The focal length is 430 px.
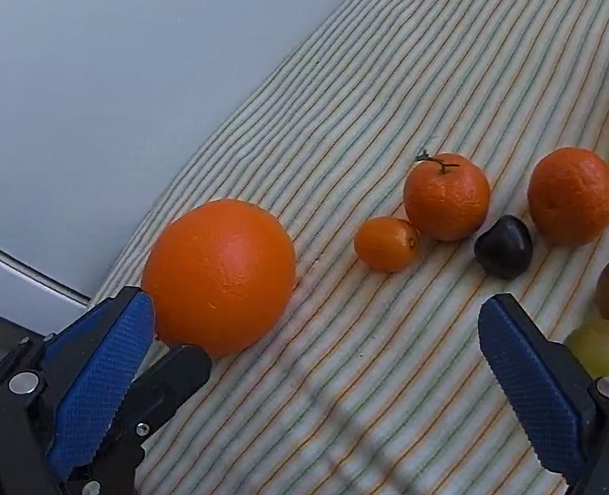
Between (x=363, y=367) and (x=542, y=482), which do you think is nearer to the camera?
(x=542, y=482)

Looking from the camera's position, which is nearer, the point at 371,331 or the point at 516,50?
the point at 371,331

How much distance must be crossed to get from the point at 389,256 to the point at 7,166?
0.821 ft

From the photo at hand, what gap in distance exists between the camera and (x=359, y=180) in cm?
29.7

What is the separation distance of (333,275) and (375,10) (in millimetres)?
261

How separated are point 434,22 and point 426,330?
10.35 inches

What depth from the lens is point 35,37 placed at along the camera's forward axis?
20.5 centimetres

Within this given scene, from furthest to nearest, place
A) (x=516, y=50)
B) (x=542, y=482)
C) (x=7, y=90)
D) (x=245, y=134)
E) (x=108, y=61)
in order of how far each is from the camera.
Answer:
(x=245, y=134) → (x=516, y=50) → (x=108, y=61) → (x=7, y=90) → (x=542, y=482)

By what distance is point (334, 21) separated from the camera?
0.343 m

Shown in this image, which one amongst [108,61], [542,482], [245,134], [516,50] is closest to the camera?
[542,482]

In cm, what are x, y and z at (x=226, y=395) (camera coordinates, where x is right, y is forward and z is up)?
(-5.0, 26.7, -9.7)

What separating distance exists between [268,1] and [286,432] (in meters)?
0.304

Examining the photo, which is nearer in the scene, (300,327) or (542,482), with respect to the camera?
(542,482)

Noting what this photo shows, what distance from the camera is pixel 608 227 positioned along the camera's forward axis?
0.661ft

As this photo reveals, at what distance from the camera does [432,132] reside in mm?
285

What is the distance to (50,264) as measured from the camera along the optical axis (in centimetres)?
28.8

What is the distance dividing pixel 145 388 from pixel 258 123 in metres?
0.240

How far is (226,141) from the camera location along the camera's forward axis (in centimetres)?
33.9

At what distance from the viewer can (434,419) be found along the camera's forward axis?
0.677 feet

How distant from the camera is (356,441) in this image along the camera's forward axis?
22.0 cm

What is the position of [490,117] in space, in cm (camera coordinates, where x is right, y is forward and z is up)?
(12.8, 26.7, 8.6)

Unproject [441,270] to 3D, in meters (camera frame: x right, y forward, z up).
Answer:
(0.079, 0.243, -0.015)

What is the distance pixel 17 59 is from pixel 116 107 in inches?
3.17
